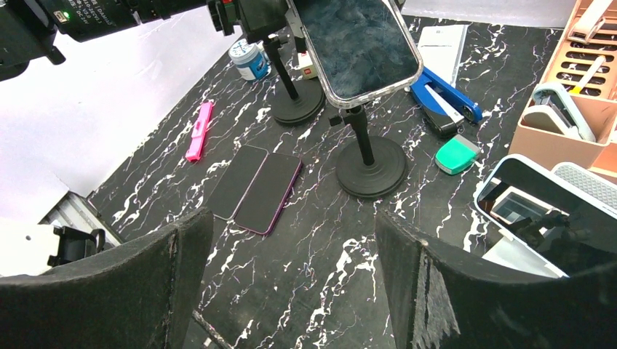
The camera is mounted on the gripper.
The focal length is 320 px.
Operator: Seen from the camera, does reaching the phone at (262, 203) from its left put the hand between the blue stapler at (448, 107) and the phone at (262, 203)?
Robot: no
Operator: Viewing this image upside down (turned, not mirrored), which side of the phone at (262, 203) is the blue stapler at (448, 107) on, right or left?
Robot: left
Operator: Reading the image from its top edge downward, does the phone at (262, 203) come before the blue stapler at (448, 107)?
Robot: no
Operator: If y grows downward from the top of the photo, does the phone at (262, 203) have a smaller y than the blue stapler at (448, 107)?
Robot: no
